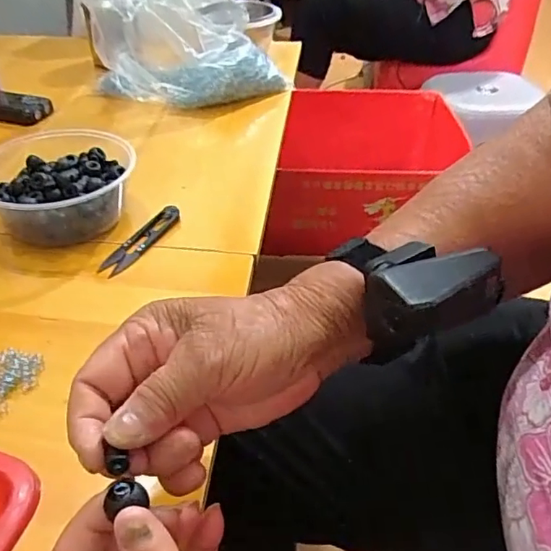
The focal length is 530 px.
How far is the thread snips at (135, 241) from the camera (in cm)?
47.3
